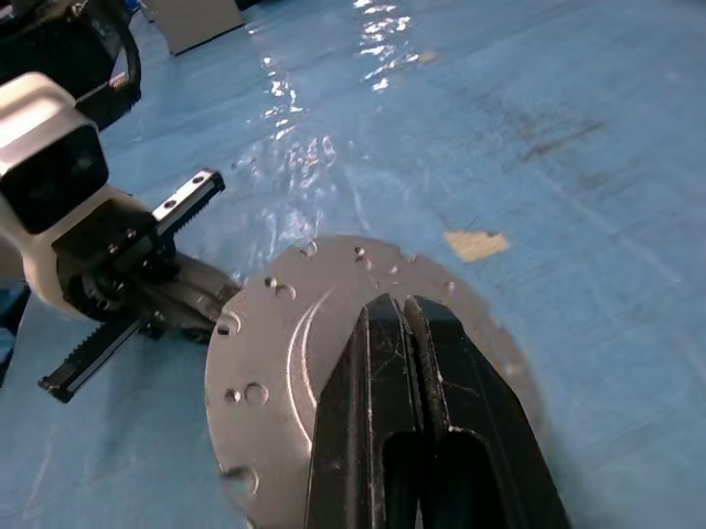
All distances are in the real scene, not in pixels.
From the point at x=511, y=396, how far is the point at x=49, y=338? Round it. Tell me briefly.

roughly 30 centimetres

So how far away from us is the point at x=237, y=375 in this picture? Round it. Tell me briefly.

Close to 10 centimetres.

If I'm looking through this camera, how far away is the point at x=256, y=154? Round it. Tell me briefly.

That's 36 centimetres.

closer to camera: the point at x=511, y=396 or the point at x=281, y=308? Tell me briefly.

The point at x=511, y=396 is nearer the lens.

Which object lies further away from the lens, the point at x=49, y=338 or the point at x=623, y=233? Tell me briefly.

It would be the point at x=49, y=338.

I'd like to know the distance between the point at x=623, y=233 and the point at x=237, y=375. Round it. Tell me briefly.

Close to 20 centimetres.

